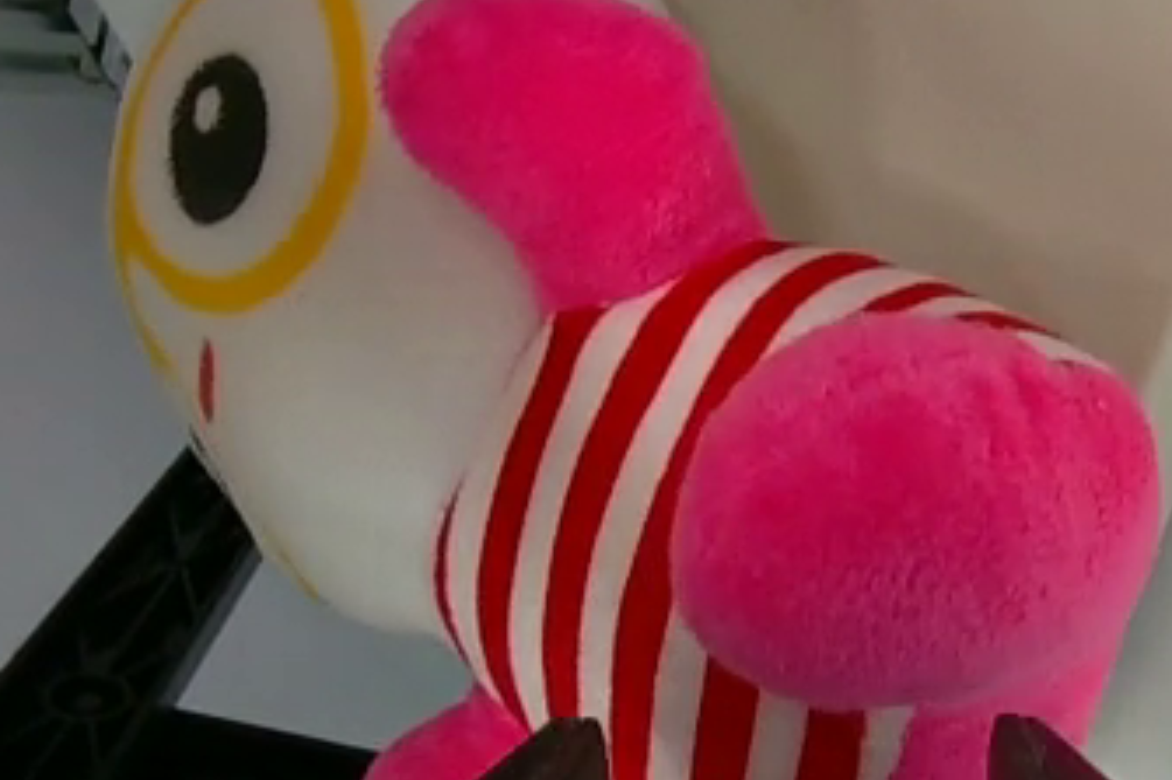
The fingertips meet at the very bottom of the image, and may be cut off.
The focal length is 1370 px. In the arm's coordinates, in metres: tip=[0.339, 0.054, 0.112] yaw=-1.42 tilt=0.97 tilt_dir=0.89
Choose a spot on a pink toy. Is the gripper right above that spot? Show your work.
Pink toy: at (778, 508)
Going straight down, the gripper lands at: (793, 754)
Offset right in the picture ≈ 0.006 m
Offset up in the picture ≈ 0.029 m
Picture right, in the arm's axes = (cos(yaw), sin(yaw)) = (cos(-1.42), sin(-1.42)) = (0.150, -0.989)
Picture up, in the arm's axes = (-sin(yaw), cos(yaw)) = (0.989, 0.150)
Move = offset right · picture right + offset up · picture up = 0.006 · (0.150, -0.989) + 0.029 · (0.989, 0.150) = (0.030, -0.002) m
Goal = tip + move = (0.339, 0.054) + (0.030, -0.002) = (0.369, 0.052) m
Distance to move = √(0.030² + (-0.002)²) = 0.030 m
Lined up (within 0.02 m)? 0.030 ≥ 0.02, so no
